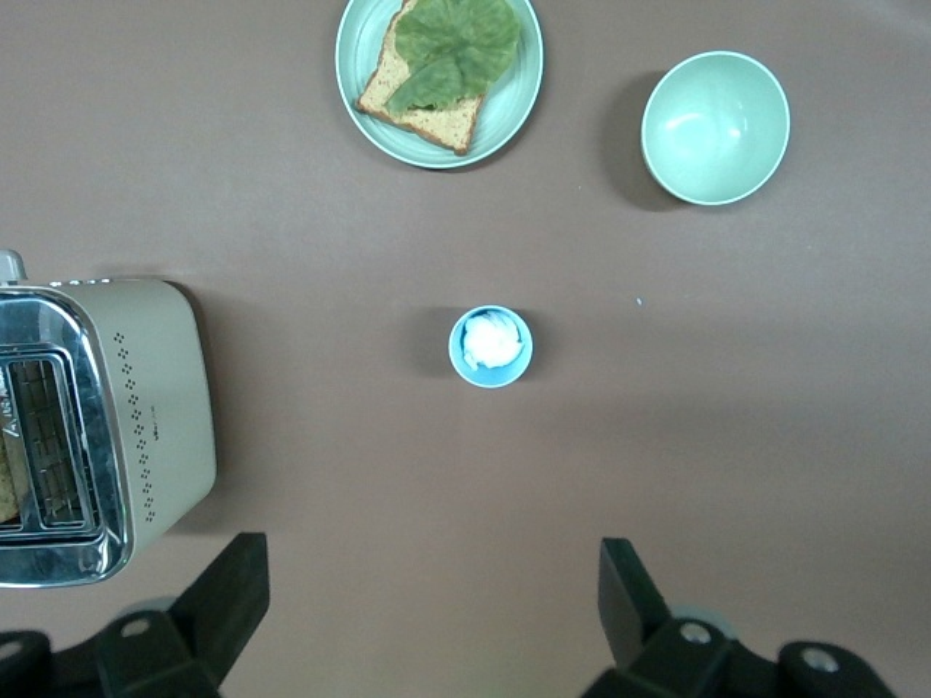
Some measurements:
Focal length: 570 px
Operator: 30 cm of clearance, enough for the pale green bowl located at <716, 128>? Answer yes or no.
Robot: yes
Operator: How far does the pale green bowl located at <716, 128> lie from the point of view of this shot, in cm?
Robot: The camera is 55.0 cm from the pale green bowl located at <716, 128>.
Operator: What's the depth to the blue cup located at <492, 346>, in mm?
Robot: Its depth is about 579 mm.
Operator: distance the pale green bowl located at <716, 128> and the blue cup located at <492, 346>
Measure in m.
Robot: It comes to 0.308 m.
